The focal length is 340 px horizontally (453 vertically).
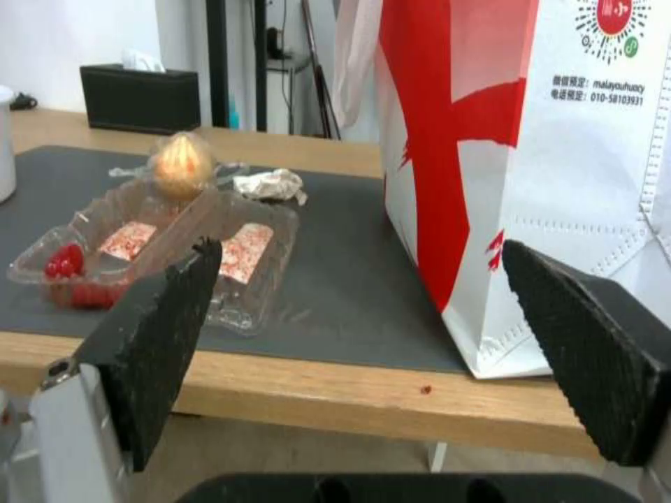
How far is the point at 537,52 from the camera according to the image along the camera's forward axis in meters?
0.192

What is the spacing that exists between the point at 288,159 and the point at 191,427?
0.874 metres

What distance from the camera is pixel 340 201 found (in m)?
0.519

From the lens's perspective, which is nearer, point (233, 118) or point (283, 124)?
point (233, 118)

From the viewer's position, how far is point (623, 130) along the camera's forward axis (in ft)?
0.671

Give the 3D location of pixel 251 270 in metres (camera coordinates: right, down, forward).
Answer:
(-0.085, 0.015, 0.343)

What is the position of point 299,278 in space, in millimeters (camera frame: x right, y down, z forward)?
(-38, 21, 345)

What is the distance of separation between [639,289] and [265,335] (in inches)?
10.94

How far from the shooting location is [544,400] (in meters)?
0.247

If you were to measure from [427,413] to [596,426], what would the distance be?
0.522ft

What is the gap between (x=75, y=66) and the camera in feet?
2.728

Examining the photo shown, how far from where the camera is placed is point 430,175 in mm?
263

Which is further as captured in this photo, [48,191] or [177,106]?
[177,106]

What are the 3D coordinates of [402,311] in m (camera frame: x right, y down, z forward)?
(0.061, 0.043, 0.316)

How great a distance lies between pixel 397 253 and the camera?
15.86 inches

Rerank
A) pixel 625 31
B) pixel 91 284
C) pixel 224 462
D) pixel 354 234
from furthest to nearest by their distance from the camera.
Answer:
pixel 224 462, pixel 354 234, pixel 91 284, pixel 625 31

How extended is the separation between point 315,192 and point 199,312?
43.3 cm

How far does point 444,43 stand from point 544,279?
169 mm

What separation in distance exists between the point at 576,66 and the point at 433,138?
0.293ft

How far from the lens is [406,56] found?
26.6 centimetres

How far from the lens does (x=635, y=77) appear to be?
196 millimetres

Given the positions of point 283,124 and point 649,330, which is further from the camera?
point 283,124

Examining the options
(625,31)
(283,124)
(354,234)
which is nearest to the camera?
(625,31)
